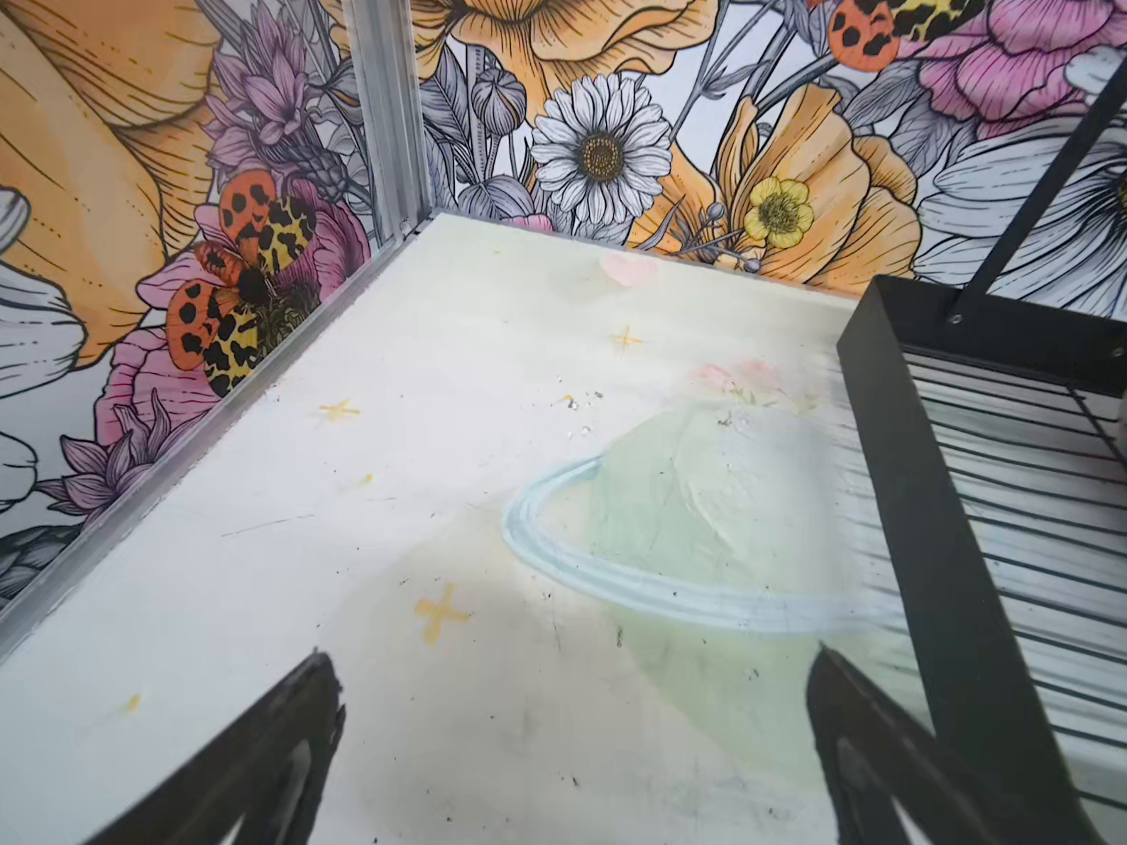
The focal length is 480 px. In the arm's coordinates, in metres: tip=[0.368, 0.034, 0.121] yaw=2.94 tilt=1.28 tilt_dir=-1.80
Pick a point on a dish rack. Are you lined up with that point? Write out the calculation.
Dish rack: pixel (1076, 654)
Spot straight below the gripper: (544, 804)
Offset right in the picture ≈ 0.238 m
Offset up in the picture ≈ 0.050 m
Picture right, in the arm's axes = (cos(yaw), sin(yaw)) = (cos(2.94), sin(2.94)) = (-0.980, 0.200)
Picture up, in the arm's axes = (-sin(yaw), cos(yaw)) = (-0.200, -0.980)
Move = offset right * picture right + offset up * picture up = 0.238 * (-0.980, 0.200) + 0.050 * (-0.200, -0.980) = (-0.243, -0.001) m
Target = tip + move = (0.368, 0.034) + (-0.243, -0.001) = (0.125, 0.033) m
Length of the move = sqrt((-0.243)^2 + (-0.001)^2) = 0.243 m
Lined up (within 0.02 m)? 0.243 >= 0.02, so no
